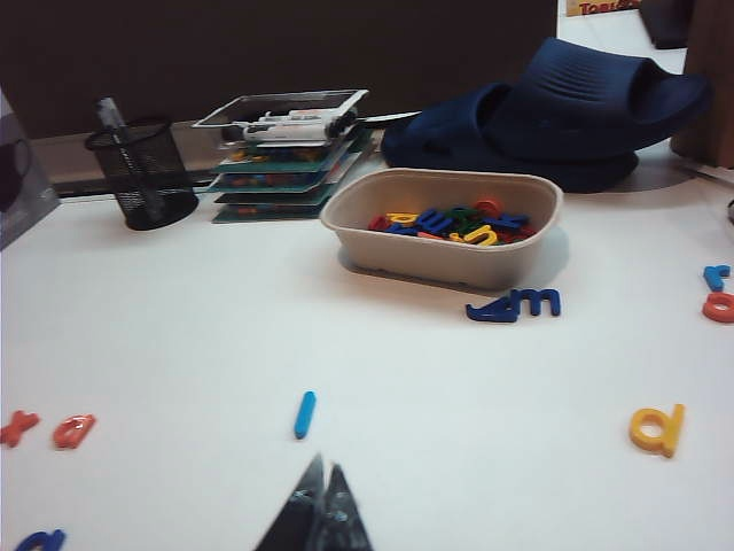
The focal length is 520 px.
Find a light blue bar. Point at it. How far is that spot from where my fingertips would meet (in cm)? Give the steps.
Where the fingertips would meet: at (324, 477), depth ≈ 9.6 cm
Light blue bar: at (304, 414), depth ≈ 31.5 cm
Ahead = object depth - fingertip depth = 31.5 - 9.6 = 21.9 cm
Right of the fingertips ≈ -3.3 cm
Down from the fingertips ≈ 4.8 cm
Distance = sqrt(ahead^2 + right^2 + down^2) = sqrt(21.9^2 + (-3.3)^2 + 4.8^2) = 22.7 cm
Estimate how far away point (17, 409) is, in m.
0.372
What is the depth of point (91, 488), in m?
0.304
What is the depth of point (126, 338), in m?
0.421
